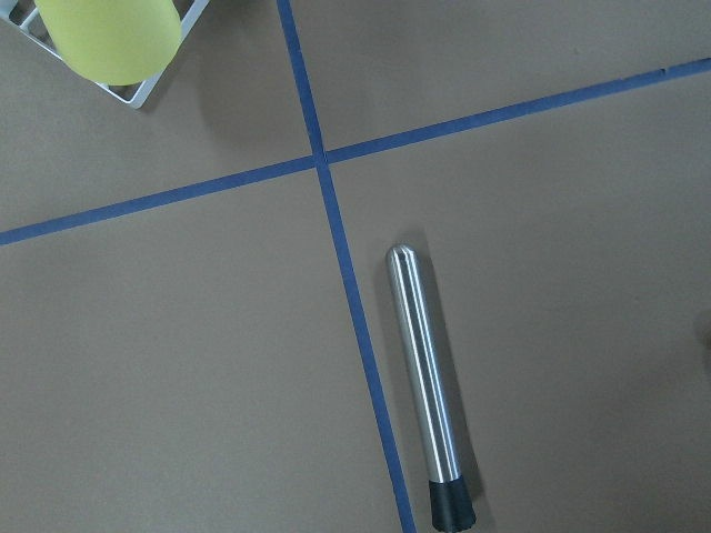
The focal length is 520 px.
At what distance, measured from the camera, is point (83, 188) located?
0.401 metres

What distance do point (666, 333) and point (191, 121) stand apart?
0.393 meters

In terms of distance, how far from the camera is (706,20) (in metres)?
0.382

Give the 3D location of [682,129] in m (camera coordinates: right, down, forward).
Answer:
(0.243, -0.105, 0.383)

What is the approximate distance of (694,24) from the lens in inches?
15.03

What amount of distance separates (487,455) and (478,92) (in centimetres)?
27.5

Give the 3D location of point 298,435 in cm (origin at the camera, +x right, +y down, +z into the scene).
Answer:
(-4.4, 12.8, 39.7)

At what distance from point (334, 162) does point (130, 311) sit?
196 millimetres

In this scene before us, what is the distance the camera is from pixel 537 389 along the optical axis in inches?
15.36

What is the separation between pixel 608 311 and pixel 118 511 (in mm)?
407

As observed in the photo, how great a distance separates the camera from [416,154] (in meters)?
0.391

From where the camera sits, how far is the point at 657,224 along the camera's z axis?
385 millimetres

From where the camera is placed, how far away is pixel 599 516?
15.33 inches

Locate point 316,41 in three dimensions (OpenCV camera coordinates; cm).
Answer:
(-3.0, -17.3, 39.3)

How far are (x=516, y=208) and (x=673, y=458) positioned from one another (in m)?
0.222

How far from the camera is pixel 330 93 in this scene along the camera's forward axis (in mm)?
393

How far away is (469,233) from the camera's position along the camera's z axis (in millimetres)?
391

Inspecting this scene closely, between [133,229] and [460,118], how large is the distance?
0.264m
